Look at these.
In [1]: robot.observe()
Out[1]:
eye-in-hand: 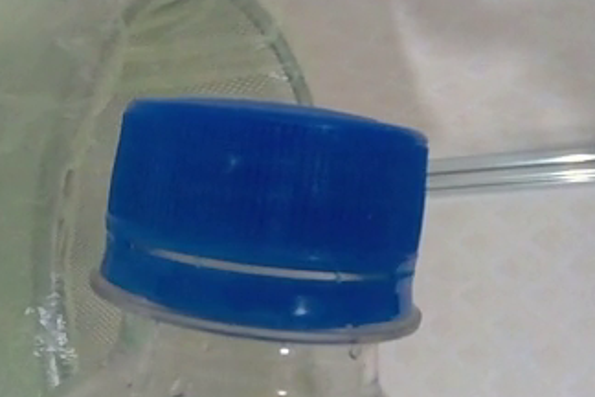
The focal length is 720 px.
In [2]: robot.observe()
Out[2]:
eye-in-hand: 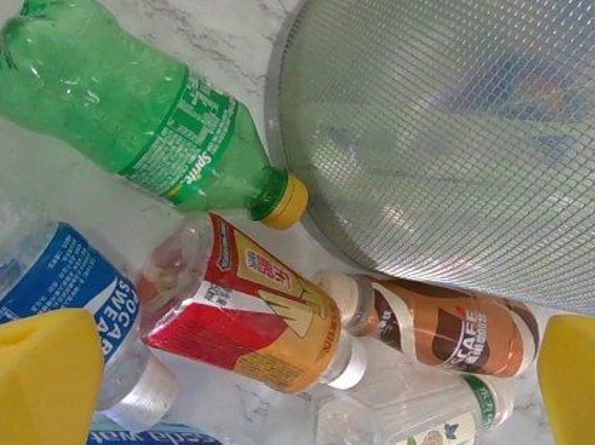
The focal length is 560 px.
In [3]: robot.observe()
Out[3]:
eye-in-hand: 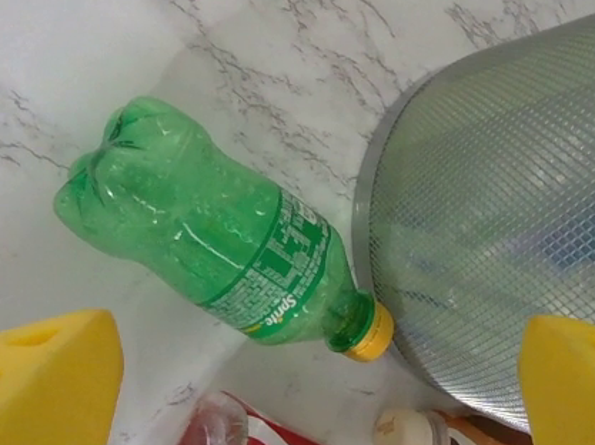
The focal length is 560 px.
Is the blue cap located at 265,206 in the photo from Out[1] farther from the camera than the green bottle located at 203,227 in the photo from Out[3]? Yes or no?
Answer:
no
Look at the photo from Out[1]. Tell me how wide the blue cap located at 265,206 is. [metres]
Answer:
0.025 m
